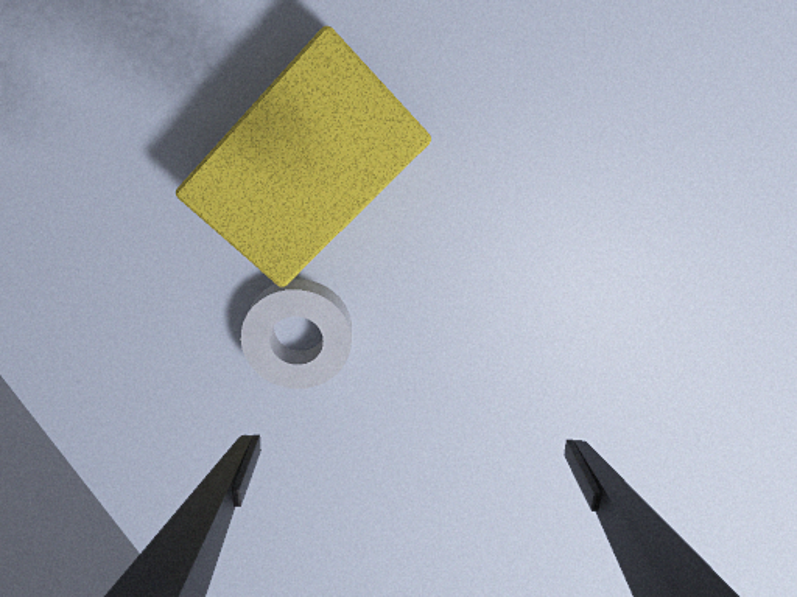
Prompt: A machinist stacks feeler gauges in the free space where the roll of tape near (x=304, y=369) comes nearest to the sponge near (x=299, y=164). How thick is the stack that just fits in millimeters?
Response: 8 millimetres

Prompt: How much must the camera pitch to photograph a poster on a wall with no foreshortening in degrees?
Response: 69°

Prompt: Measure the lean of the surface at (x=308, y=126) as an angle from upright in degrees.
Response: 90°

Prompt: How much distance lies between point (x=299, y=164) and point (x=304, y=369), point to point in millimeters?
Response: 128 millimetres

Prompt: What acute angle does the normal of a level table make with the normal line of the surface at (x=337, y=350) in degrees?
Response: 0°

